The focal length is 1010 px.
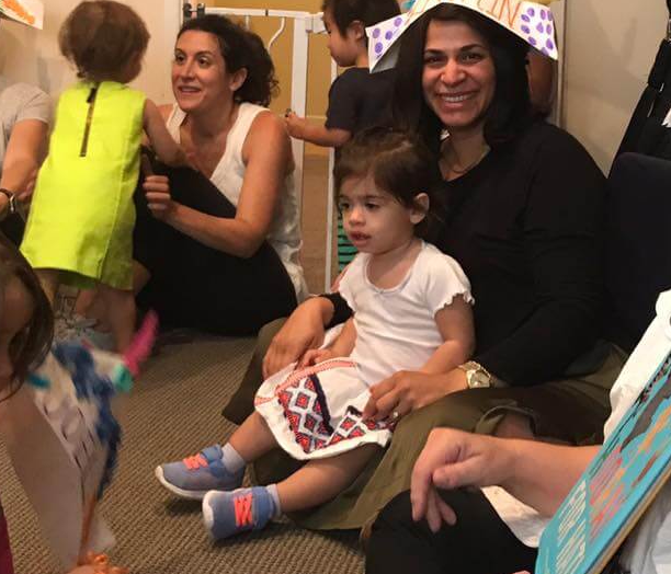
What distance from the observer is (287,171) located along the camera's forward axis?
3.04 meters

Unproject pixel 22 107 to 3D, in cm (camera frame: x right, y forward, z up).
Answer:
(-95, 311, 55)

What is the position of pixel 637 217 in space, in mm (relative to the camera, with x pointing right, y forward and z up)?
(501, 1663, 115)

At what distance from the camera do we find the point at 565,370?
1722 millimetres

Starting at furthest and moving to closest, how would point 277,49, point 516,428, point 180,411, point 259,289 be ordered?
point 277,49 > point 259,289 > point 180,411 > point 516,428

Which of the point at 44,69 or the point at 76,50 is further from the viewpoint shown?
the point at 44,69

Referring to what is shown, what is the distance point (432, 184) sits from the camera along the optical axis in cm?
188

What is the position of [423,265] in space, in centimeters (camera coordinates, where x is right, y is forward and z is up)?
(16, 184, 4)

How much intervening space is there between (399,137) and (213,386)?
1071 millimetres

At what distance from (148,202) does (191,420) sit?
591 mm

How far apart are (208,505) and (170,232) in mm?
1322

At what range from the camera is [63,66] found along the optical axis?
347cm

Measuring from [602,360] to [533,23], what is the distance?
0.64m

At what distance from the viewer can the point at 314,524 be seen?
1878 mm

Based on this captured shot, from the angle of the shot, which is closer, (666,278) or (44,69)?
(666,278)

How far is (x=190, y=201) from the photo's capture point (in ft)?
9.34

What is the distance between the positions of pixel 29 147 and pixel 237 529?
5.44 feet

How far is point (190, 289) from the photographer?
304 cm

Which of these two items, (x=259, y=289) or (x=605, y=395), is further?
(x=259, y=289)

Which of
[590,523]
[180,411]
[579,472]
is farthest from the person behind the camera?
[180,411]

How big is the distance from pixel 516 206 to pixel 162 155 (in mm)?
1252

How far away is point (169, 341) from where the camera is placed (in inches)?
122

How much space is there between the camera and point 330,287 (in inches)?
132
